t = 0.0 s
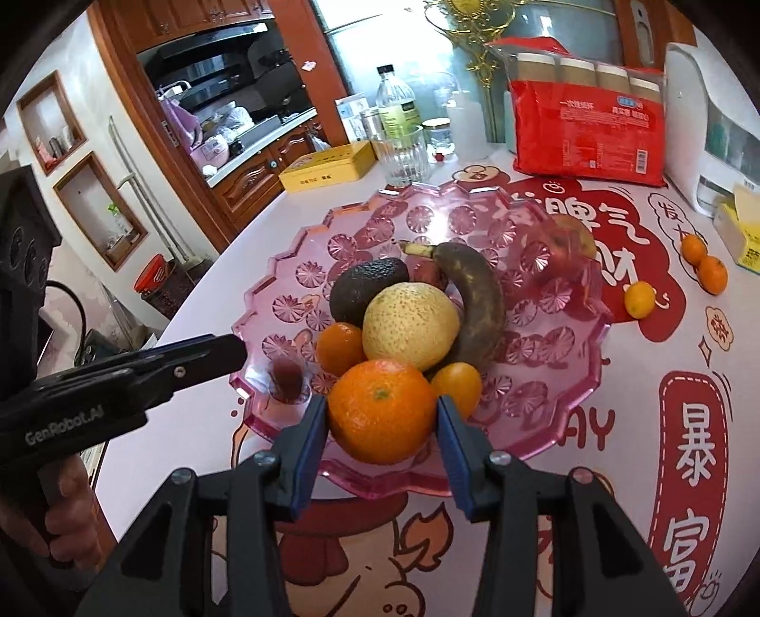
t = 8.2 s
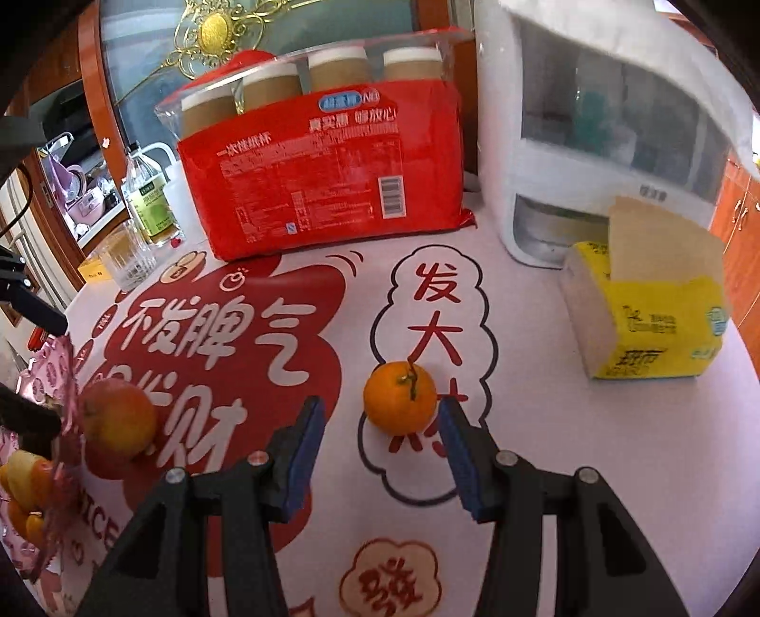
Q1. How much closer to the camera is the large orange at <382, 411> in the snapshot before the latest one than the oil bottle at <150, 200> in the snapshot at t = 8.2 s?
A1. 9.1 inches

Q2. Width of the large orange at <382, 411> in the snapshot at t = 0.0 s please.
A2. About 1.6 inches

